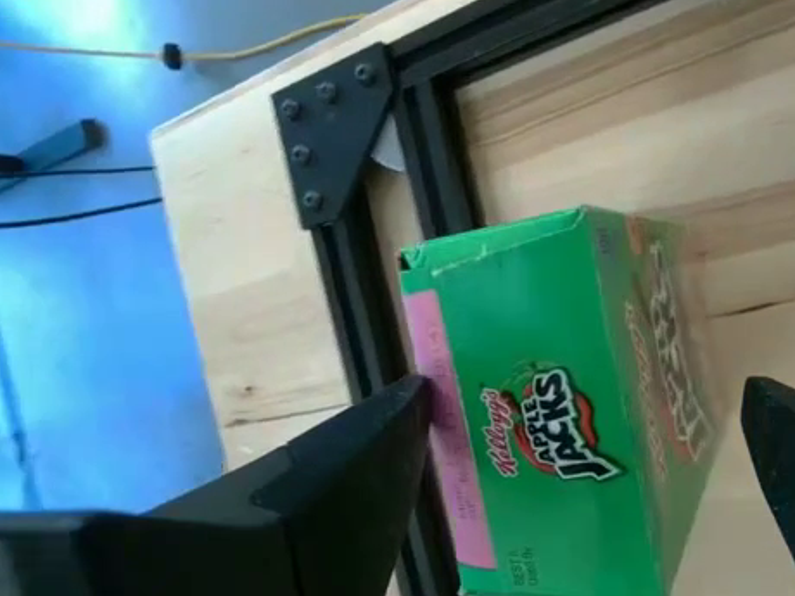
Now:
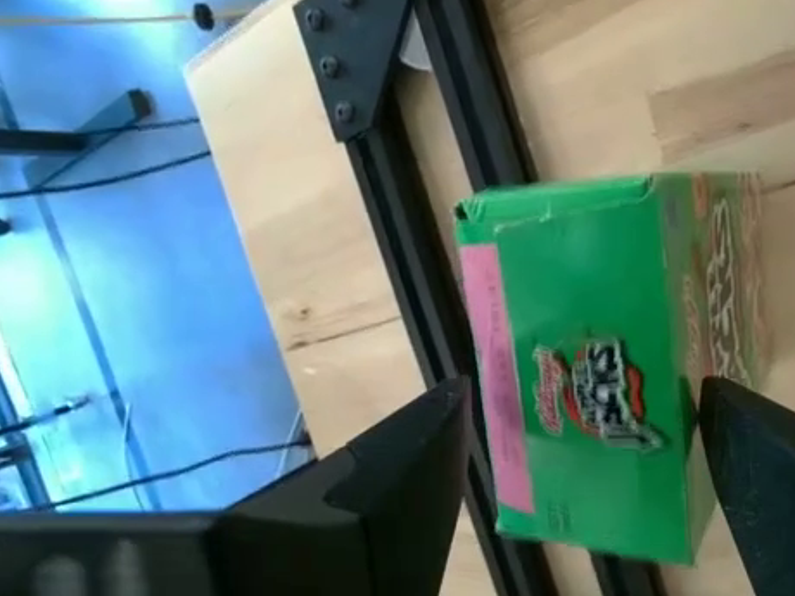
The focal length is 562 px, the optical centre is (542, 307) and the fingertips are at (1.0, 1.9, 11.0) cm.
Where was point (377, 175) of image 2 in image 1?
[339, 261]
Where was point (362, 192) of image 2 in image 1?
[321, 277]
